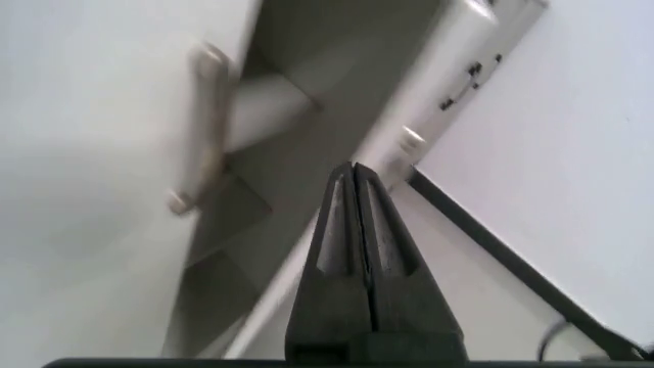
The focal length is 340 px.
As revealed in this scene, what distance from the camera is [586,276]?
0.80m

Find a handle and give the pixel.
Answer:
[209,122]

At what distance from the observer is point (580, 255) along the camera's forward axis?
2.608 feet
